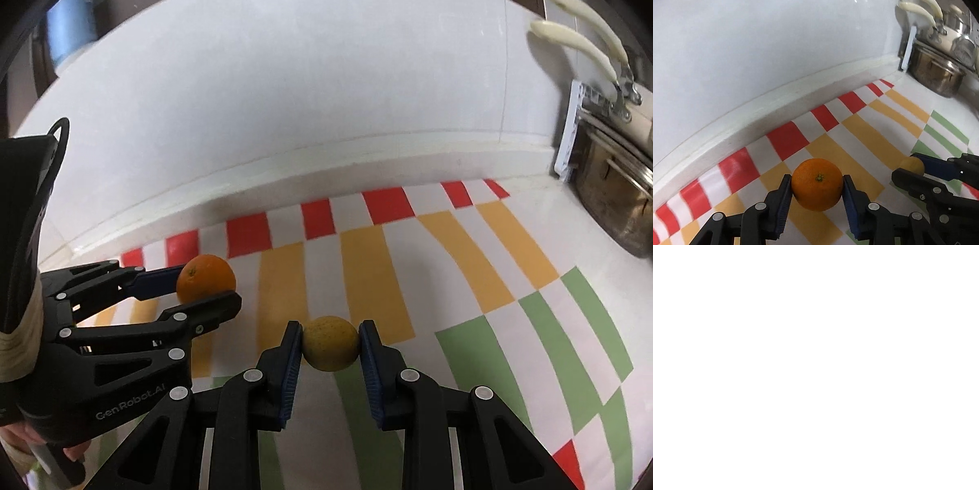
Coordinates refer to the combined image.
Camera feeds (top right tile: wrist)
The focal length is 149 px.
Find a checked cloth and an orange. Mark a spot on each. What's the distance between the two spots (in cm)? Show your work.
Checked cloth: at (867, 133), depth ≈ 21.1 cm
Orange: at (817, 184), depth ≈ 10.1 cm
Offset across the image ≈ 8.5 cm
Depth offset = 21.1 - 10.1 = 11.0 cm
Straight-line distance = sqrt(offset across the image^2 + depth offset^2) = sqrt(8.5^2 + 11.0^2) = 13.9 cm
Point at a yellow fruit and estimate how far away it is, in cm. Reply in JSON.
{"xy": [911, 165], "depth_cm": 12.2}
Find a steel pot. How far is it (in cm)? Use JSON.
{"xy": [937, 78], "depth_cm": 29.6}
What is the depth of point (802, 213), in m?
0.140
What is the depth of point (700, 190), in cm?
13.5
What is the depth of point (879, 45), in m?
0.275
